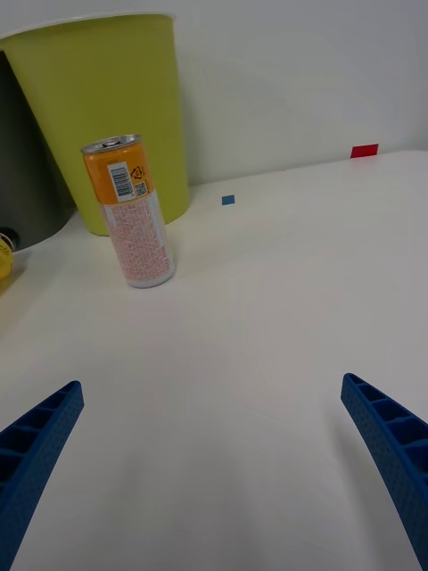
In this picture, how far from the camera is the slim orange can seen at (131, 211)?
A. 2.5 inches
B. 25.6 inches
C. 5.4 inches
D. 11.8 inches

D. 11.8 inches

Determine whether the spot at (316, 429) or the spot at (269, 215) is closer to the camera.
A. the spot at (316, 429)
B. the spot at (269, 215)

A. the spot at (316, 429)

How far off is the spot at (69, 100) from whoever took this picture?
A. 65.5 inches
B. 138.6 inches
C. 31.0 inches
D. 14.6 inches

D. 14.6 inches

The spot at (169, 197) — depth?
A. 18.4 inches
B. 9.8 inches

A. 18.4 inches

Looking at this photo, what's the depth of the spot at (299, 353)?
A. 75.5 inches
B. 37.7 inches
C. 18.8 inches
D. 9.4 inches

D. 9.4 inches

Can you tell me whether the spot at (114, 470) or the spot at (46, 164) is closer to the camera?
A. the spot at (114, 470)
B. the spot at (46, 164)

A. the spot at (114, 470)

